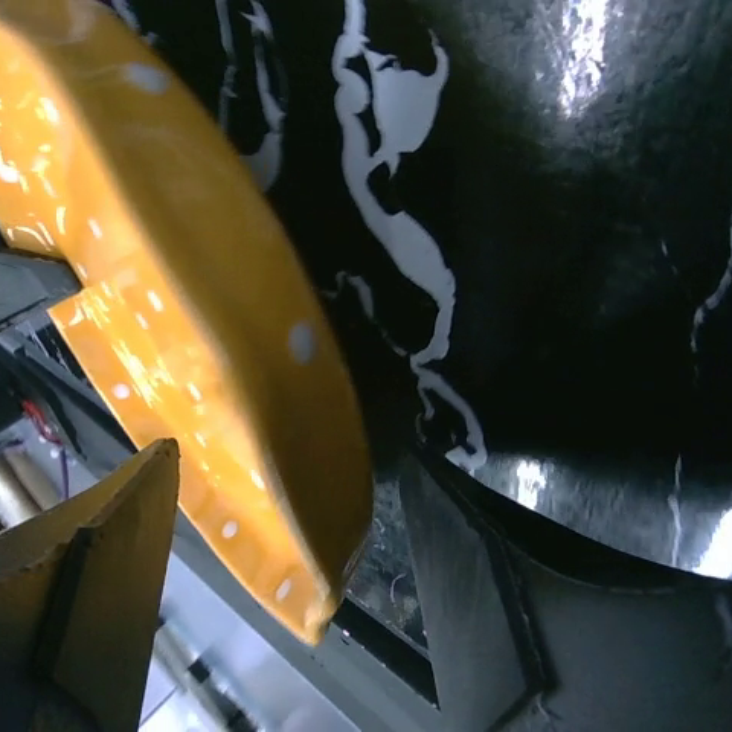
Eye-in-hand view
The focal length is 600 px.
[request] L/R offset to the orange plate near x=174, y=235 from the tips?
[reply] Left 1.6 cm.
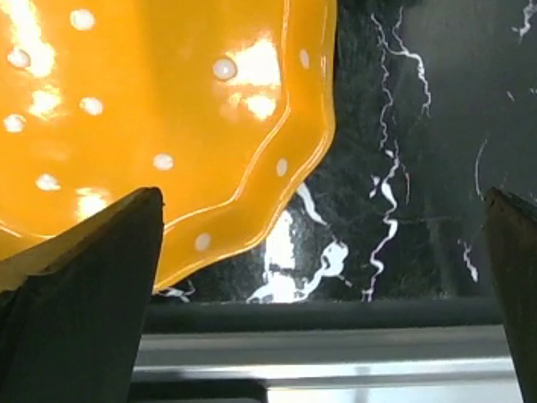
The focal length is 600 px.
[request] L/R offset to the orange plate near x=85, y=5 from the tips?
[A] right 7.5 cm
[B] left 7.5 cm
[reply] B
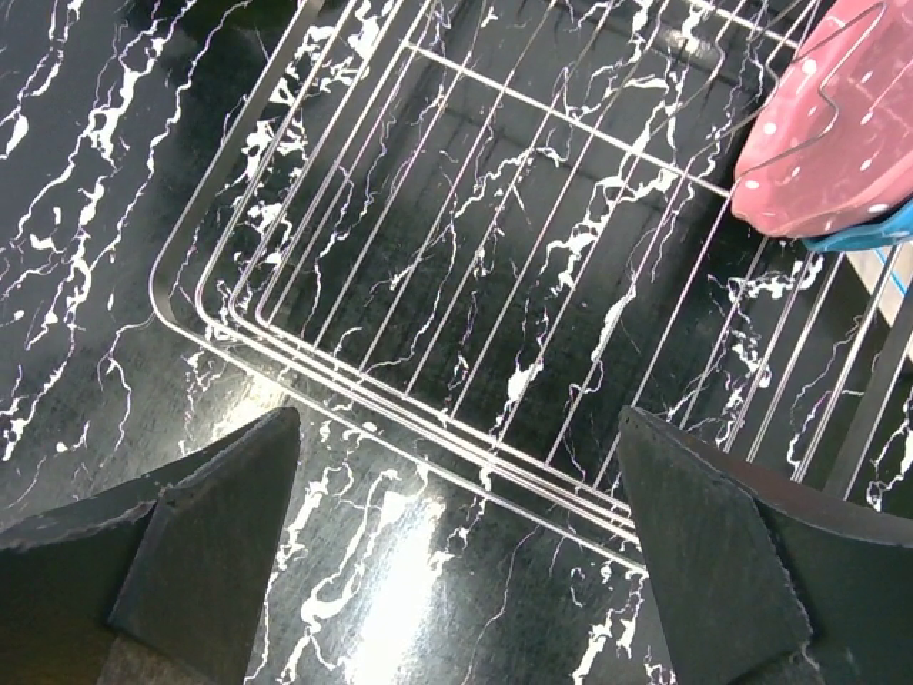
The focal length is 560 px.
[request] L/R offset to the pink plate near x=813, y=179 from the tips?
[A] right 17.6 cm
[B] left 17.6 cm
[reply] A
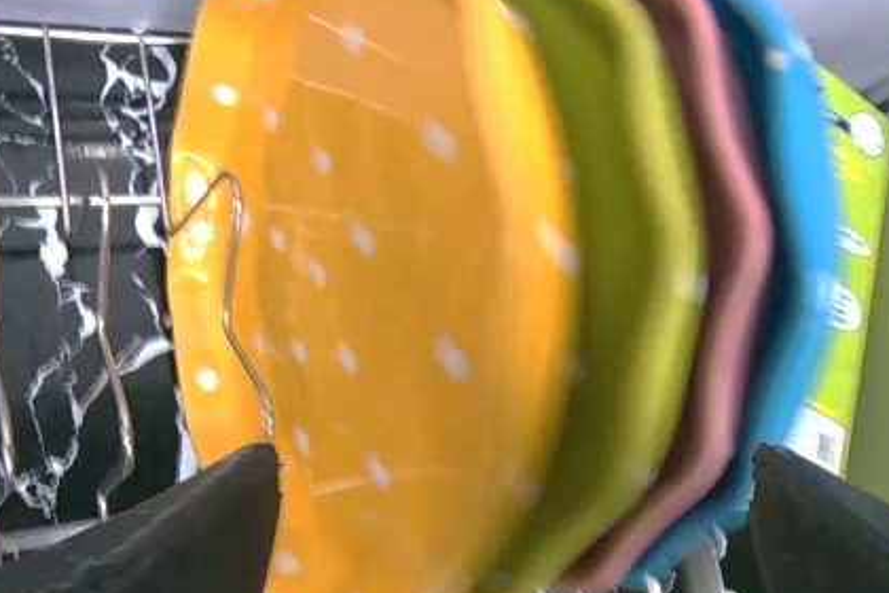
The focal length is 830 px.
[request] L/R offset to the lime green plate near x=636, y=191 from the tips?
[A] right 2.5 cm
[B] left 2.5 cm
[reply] A
